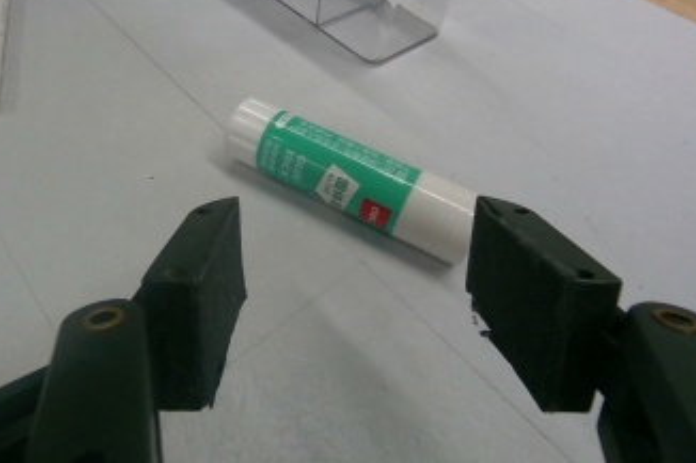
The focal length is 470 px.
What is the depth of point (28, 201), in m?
0.168
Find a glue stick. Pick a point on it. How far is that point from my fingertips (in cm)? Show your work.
Where the fingertips would meet: pixel (352, 233), depth ≈ 11.2 cm
Glue stick: pixel (393, 195), depth ≈ 15.6 cm
Ahead = object depth - fingertip depth = 15.6 - 11.2 = 4.4 cm
Right of the fingertips ≈ 1.8 cm
Down from the fingertips ≈ -1.0 cm
Distance = sqrt(ahead^2 + right^2 + down^2) = sqrt(4.4^2 + 1.8^2 + (-1.0)^2) = 4.9 cm
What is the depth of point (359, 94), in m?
0.222
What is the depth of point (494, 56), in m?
0.253
